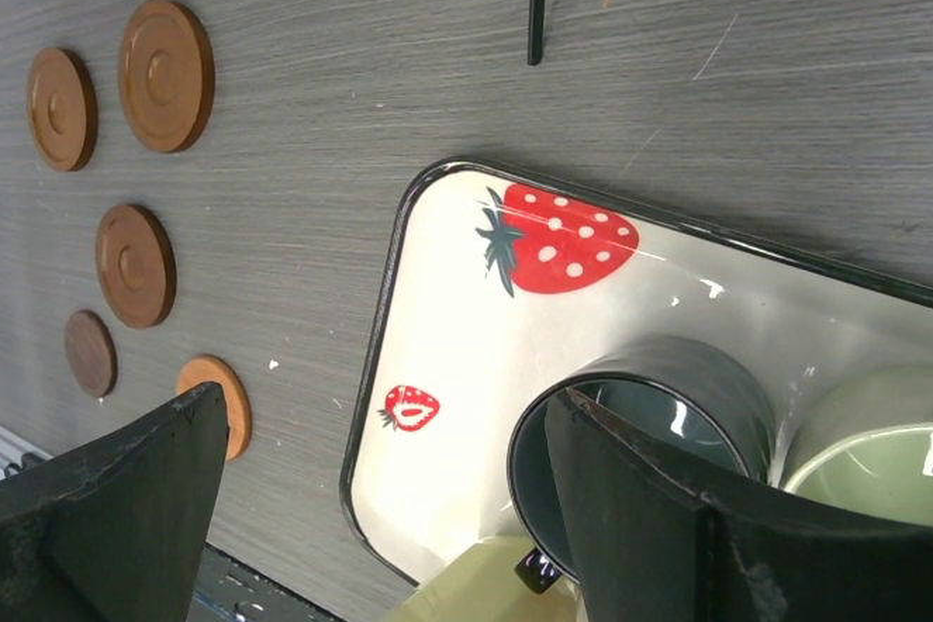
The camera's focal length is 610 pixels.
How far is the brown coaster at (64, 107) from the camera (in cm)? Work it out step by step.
Actual size ≈ 10.6 cm
Edge pixels: (62, 49), (62, 170)
Apparent size = 170 - 49 = 121 px
Depth = focal length · actual size / apparent size = 610 · 10.6 / 121 = 53.4 cm
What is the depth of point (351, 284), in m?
0.399
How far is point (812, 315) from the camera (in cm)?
24.7
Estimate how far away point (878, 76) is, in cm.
22.6
